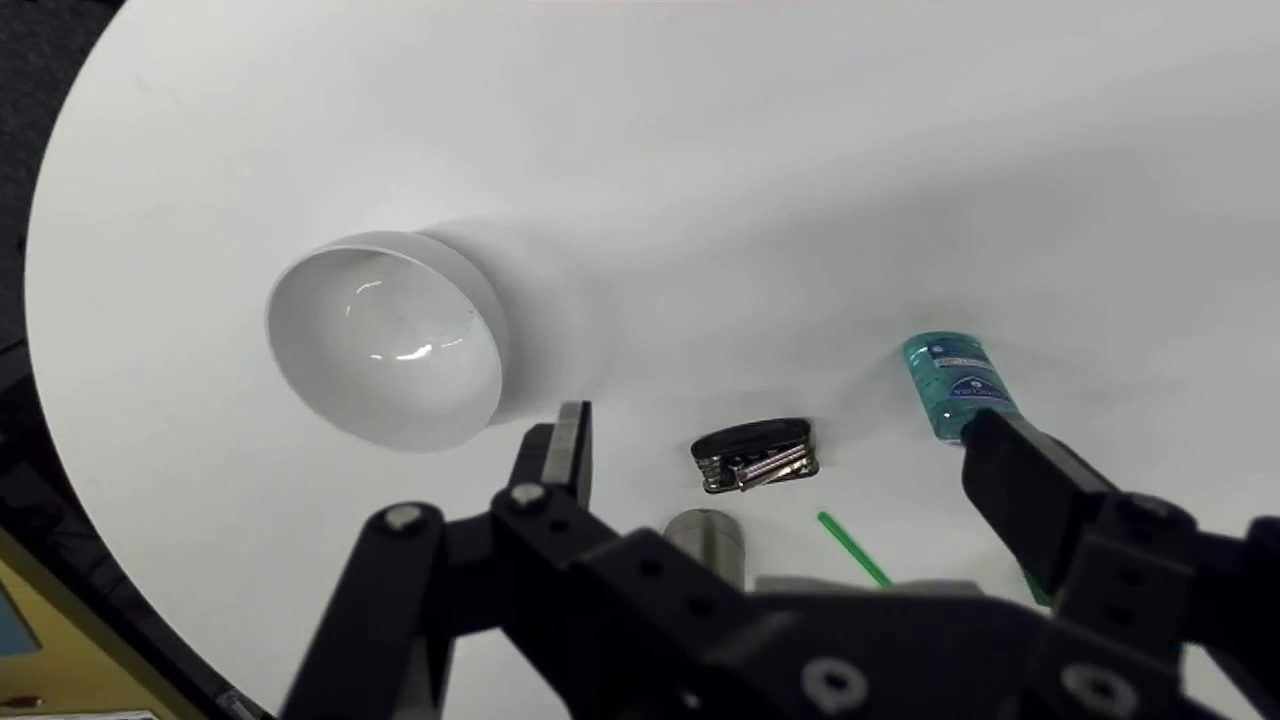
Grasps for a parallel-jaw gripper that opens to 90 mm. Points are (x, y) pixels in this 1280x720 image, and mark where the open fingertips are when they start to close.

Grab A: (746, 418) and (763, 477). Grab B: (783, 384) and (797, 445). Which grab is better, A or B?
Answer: A

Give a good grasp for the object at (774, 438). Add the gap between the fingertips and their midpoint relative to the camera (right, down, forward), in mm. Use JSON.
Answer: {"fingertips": [[724, 408], [775, 487]], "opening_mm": 86, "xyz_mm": [91, 68, 516]}

